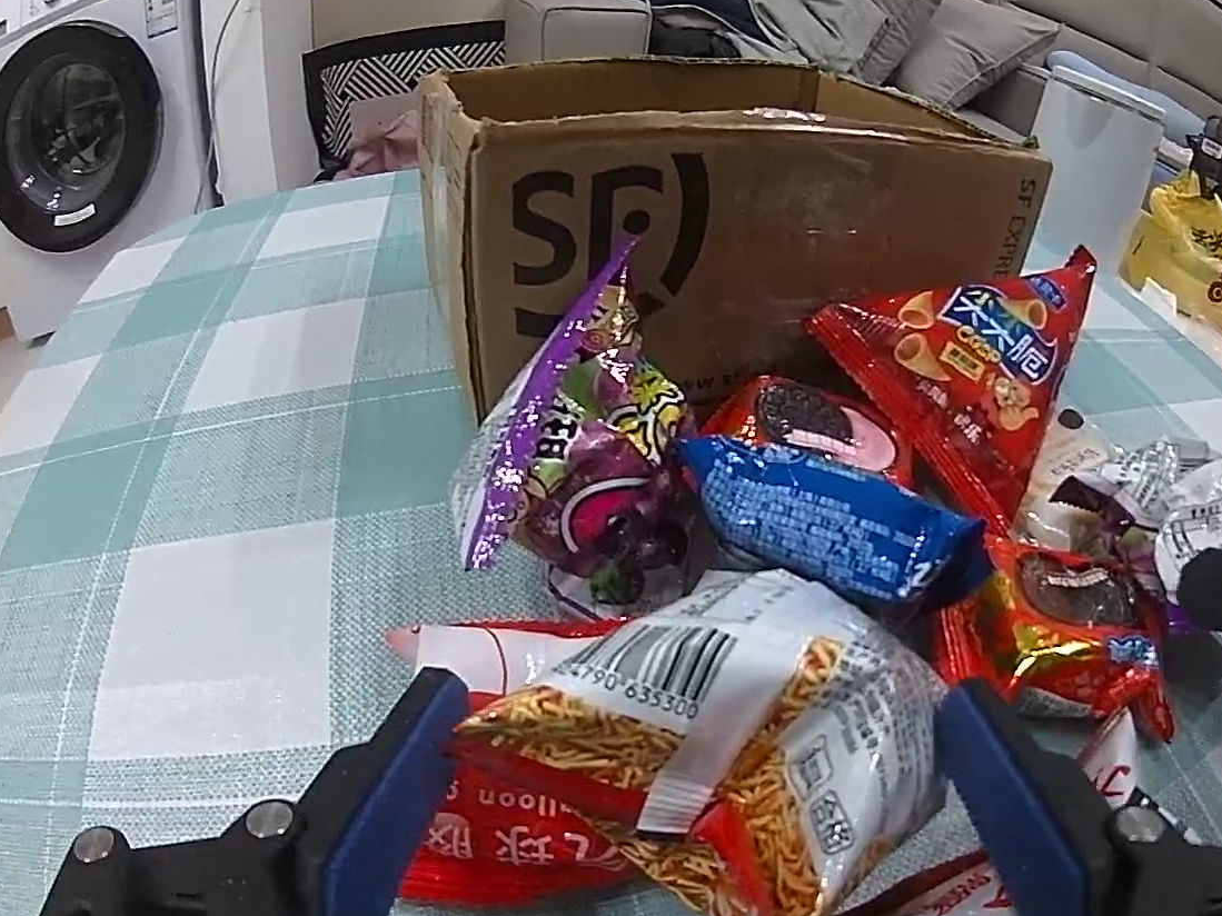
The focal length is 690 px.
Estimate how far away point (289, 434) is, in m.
0.286
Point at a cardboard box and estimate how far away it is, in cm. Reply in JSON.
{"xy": [775, 192], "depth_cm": 22.7}
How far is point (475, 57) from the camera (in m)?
1.908
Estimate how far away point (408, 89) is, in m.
1.907
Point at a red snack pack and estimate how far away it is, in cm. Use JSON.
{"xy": [960, 362], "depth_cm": 26.1}
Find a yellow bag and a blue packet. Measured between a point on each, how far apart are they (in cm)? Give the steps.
Yellow bag: pixel (1189, 242), depth ≈ 85.5 cm
Blue packet: pixel (818, 518), depth ≈ 18.6 cm
Offset in the image plane ≈ 87.0 cm
Depth offset = 85.5 - 18.6 = 66.9 cm
Total distance = √(offset in the image plane² + depth offset²) = √(87.0² + 66.9²) = 109.7 cm
